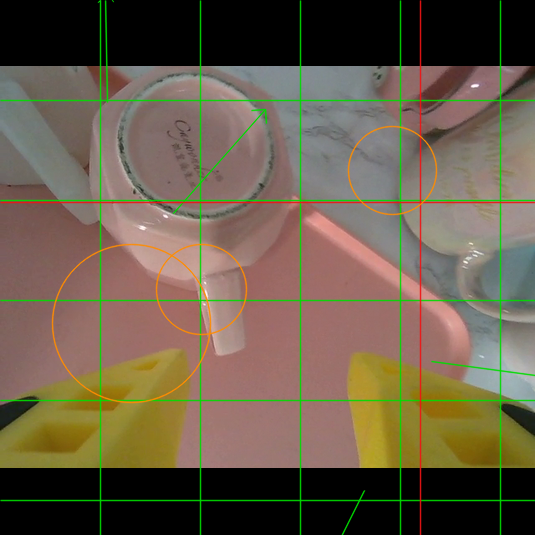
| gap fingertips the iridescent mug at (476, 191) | 15.9 centimetres |
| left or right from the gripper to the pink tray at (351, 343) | right |
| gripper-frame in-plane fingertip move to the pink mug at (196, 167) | left 2.3 centimetres and up 5.0 centimetres |
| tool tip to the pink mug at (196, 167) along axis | 3.3 centimetres |
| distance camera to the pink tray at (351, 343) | 22.5 centimetres |
